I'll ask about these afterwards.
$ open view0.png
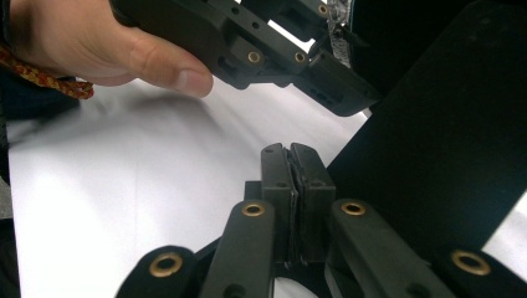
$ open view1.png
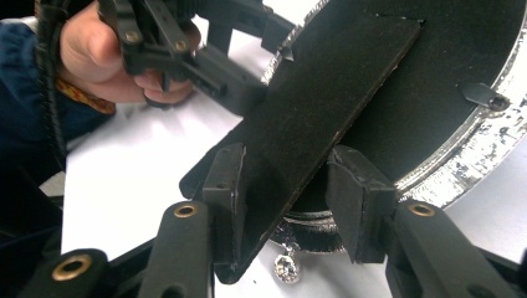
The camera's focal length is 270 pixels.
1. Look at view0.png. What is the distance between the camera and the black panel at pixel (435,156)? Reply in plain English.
10.1 centimeters or so.
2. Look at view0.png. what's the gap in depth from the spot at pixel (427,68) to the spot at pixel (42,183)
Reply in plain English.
I'd say 6.5 centimeters.
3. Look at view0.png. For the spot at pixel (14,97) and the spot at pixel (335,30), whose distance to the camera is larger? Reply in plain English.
The spot at pixel (14,97), it's more distant.
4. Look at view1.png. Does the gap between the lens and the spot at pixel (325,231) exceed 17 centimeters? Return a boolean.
false
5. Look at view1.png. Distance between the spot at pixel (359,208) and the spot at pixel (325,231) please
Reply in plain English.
That's roughly 2.5 centimeters.
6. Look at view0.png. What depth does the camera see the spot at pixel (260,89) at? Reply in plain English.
The camera is 22.3 centimeters from the spot at pixel (260,89).
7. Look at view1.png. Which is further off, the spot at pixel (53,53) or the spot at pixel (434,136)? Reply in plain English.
The farther one is the spot at pixel (53,53).
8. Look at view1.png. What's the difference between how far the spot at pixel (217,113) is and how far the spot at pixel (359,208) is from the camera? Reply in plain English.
About 14.4 centimeters.
